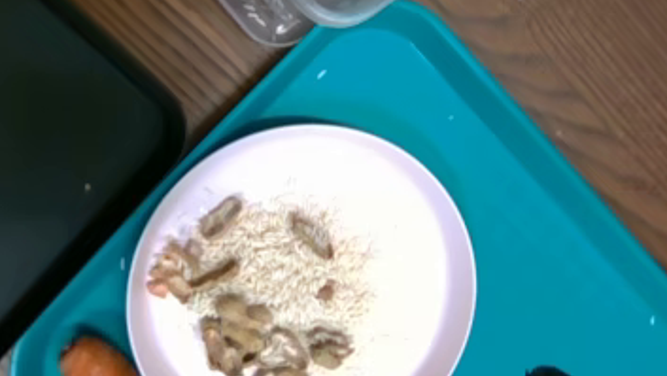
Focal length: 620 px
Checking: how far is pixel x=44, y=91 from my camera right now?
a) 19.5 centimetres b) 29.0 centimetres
b)
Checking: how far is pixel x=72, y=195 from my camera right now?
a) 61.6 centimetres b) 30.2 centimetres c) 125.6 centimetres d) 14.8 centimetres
b)
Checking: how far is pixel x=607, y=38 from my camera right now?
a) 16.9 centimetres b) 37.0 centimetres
b)
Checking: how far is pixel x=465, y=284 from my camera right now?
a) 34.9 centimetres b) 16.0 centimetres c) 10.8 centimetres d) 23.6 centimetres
a)
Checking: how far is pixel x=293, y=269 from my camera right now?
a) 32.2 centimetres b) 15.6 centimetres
a)
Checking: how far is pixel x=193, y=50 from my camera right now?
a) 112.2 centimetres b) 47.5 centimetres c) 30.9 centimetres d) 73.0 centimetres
c)
